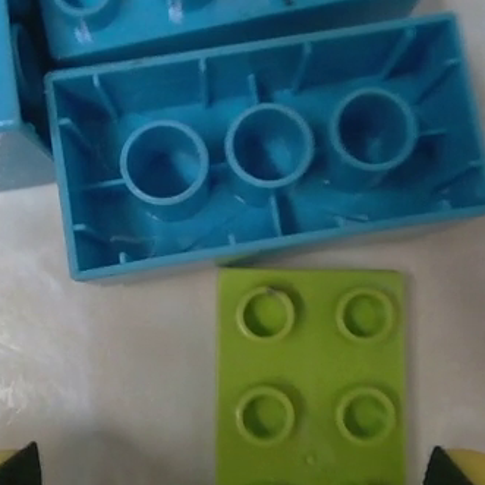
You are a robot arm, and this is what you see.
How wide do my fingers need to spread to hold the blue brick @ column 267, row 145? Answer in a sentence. A grasp on the blue brick @ column 267, row 145 requires a jaw opening of about 31 mm.
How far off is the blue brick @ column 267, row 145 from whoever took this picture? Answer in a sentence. Seen from the camera, the blue brick @ column 267, row 145 lies at a depth of 95 mm.
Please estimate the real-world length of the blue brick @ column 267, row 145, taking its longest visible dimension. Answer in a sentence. The length of the blue brick @ column 267, row 145 is about 63 mm.
